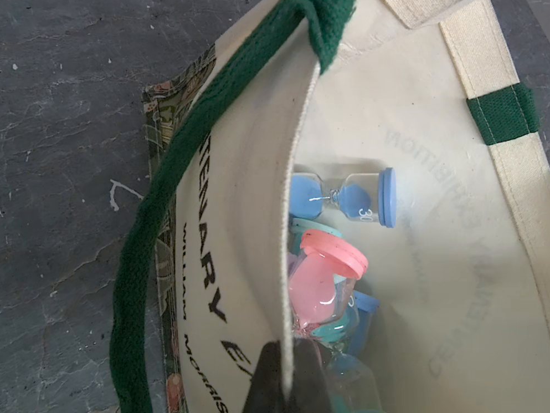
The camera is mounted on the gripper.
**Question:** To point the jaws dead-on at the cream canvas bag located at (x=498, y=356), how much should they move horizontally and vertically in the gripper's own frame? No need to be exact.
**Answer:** right by 13 cm, down by 12 cm

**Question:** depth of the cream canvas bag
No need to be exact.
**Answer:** 23 cm

